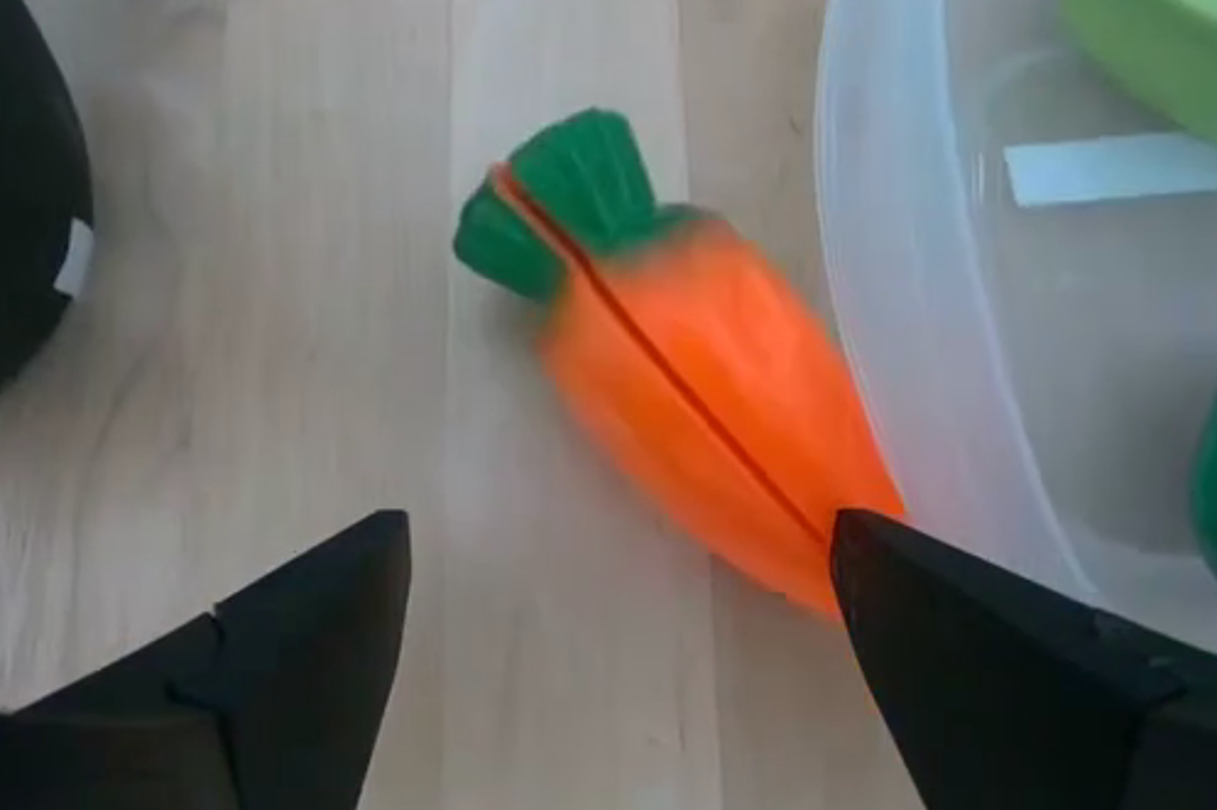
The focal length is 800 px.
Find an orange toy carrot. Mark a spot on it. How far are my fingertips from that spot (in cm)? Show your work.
Where the fingertips would meet: at (631, 552), depth ≈ 11.0 cm
Orange toy carrot: at (694, 365), depth ≈ 11.5 cm
Ahead = object depth − fingertip depth = 11.5 − 11.0 = 0.5 cm
Right of the fingertips ≈ 1.0 cm
Down from the fingertips ≈ -2.6 cm
Total distance = √(ahead² + right² + down²) = √(0.5² + 1.0² + (-2.6)²) = 2.8 cm
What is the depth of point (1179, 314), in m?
0.145
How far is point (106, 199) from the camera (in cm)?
15.8
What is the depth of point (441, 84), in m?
0.161
